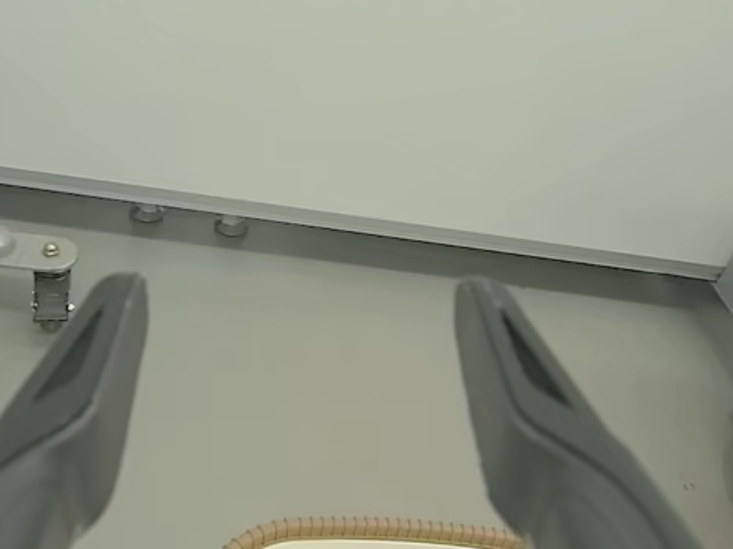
Input: How far into the scene is point (269, 302), counting from the camera? In centimetres, please. Number only.
Output: 79.5
Input: Is point (125, 60) set back farther from the camera than point (706, 416)?
Output: no
Input: Point (260, 420) vs point (423, 223), which is nearer the lens?
Output: point (260, 420)
Input: Please tell me the depth of point (117, 83) as seen from the camera. In centimetres, please. Number only.
Output: 68.9
Input: Quick sanity check: point (380, 374) more than 40 cm out from the camera?
Output: yes
